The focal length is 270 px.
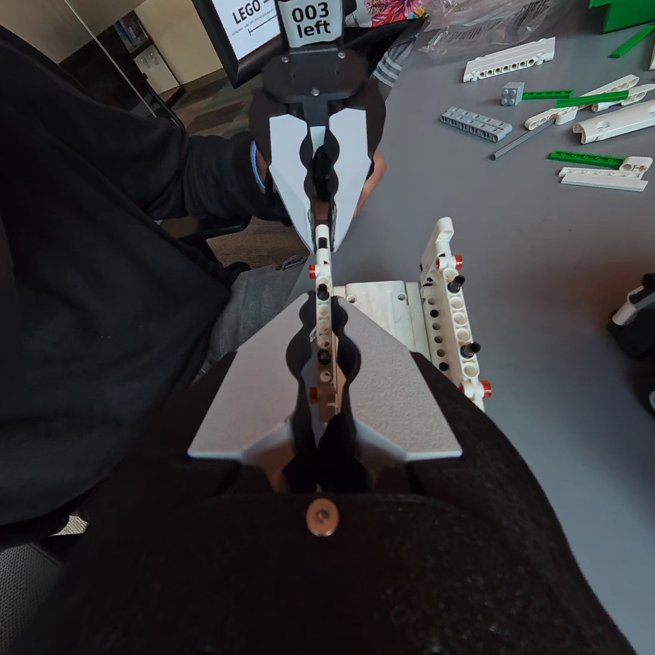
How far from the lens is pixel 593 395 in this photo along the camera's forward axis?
0.147 meters

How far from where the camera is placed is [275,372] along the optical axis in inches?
3.42

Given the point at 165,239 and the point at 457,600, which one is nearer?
the point at 457,600

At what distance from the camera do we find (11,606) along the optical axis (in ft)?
0.819

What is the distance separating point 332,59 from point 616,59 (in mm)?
296

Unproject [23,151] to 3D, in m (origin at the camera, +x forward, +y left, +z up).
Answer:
(0.265, 0.293, 0.170)

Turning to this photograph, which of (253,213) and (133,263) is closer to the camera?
(133,263)

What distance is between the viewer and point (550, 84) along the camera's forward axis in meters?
0.284

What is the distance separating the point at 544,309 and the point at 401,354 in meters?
0.144

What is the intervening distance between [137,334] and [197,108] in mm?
4460

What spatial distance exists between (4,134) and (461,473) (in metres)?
0.437

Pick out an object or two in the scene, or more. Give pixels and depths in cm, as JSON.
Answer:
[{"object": "upright white holed side beam", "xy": [450, 315], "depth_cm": 13.4}, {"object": "framed sign", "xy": [248, 32], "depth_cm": 39.8}, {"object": "flat white panel assembly", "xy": [390, 311], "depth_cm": 16.8}]

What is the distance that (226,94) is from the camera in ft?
11.026

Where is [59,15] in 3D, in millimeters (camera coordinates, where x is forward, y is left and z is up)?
(2032, 1979, 2307)

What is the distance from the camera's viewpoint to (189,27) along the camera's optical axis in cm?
338.7

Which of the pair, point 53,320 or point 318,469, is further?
point 53,320

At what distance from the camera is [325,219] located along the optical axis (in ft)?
0.818

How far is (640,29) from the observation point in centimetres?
27.7
